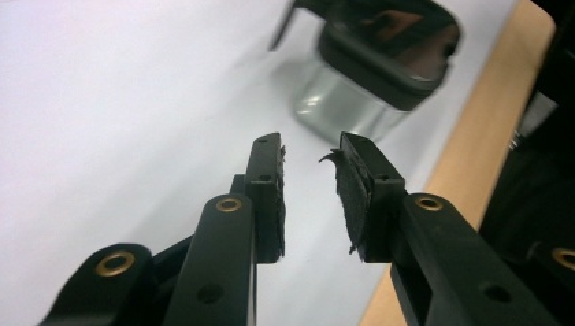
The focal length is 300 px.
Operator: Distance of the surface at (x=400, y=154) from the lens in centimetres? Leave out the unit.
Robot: 24.4
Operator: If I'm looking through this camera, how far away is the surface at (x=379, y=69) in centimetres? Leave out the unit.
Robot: 15.0
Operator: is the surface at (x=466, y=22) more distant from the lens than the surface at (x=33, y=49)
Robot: yes
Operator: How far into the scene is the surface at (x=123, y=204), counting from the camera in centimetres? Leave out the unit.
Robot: 17.8
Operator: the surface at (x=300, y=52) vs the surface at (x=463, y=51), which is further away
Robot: surface at (x=463, y=51)
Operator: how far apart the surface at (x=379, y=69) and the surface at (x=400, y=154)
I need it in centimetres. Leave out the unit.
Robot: 11.1
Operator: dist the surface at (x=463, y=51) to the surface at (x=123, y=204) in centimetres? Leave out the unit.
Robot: 35.1
